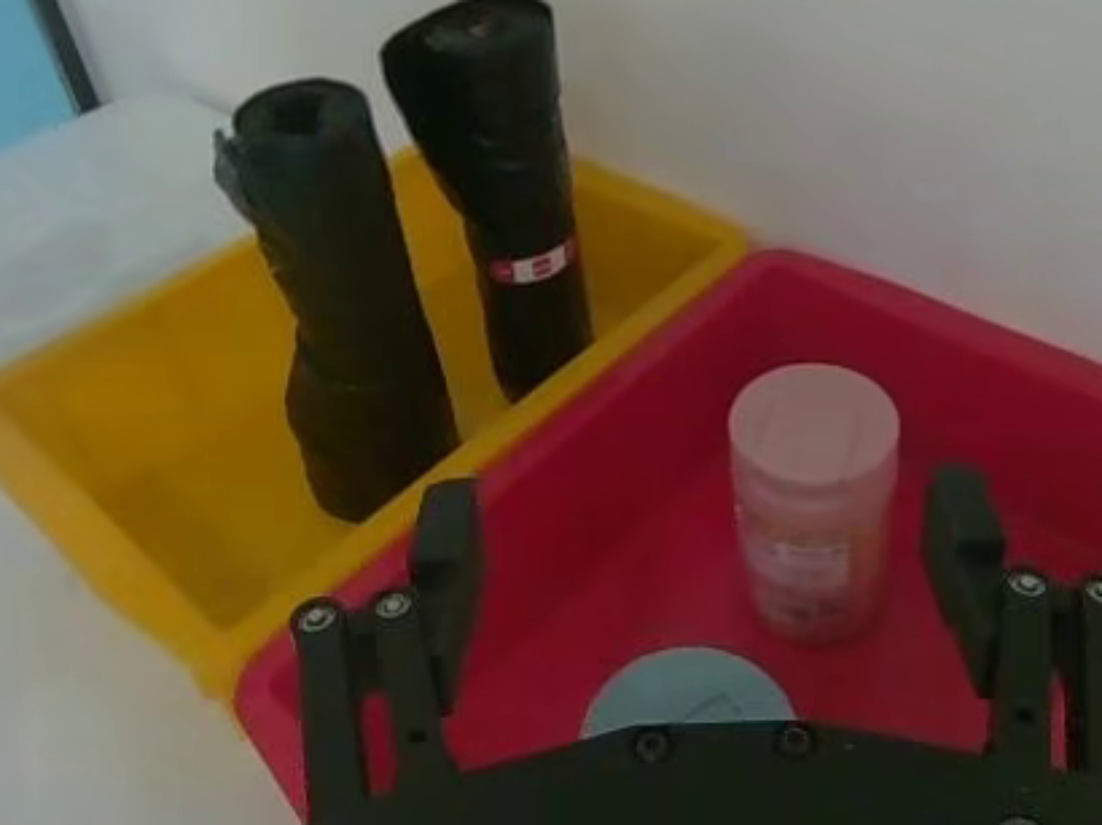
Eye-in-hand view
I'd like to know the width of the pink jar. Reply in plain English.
The span of the pink jar from edge to edge is 0.045m.
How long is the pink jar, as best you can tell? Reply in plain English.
The physical length of the pink jar comes to roughly 0.088m.
